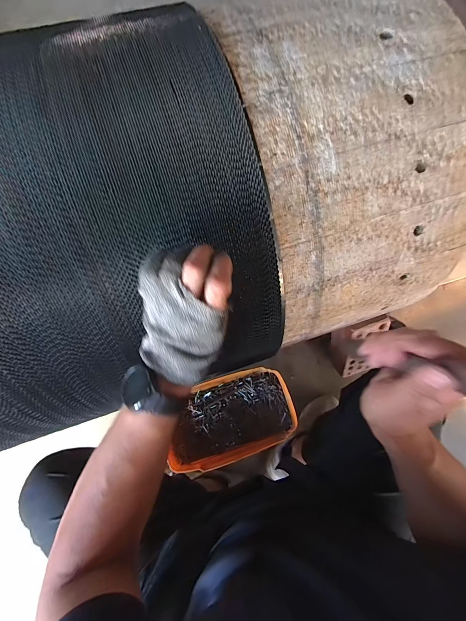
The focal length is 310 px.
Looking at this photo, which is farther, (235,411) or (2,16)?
(2,16)

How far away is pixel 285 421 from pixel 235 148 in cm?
42.5

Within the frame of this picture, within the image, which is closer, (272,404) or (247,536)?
(247,536)

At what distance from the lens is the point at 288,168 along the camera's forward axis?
1.192ft

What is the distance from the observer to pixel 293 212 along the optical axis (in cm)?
37.7

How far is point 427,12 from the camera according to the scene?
40.3 cm

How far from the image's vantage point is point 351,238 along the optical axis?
41.2 centimetres

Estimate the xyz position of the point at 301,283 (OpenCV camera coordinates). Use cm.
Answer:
(9.4, -3.8, 42.6)

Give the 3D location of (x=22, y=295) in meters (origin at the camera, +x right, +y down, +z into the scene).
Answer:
(-0.224, -0.016, 0.328)

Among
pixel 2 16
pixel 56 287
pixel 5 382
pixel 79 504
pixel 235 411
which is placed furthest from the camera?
pixel 2 16

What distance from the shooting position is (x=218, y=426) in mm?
505

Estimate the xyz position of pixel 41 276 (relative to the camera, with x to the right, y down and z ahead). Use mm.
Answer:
(-204, -36, 327)

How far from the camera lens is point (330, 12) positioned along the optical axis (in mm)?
394

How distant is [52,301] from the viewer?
340mm

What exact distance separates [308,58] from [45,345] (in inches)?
18.11

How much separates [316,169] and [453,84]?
0.706 feet

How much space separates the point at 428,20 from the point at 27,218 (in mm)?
545

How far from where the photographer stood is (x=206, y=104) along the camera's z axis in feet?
1.121

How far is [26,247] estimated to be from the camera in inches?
12.46

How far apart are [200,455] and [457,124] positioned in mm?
587

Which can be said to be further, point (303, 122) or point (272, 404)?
point (272, 404)

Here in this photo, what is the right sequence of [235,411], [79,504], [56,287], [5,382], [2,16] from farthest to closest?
1. [2,16]
2. [235,411]
3. [5,382]
4. [56,287]
5. [79,504]

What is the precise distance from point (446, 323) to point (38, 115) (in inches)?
46.08
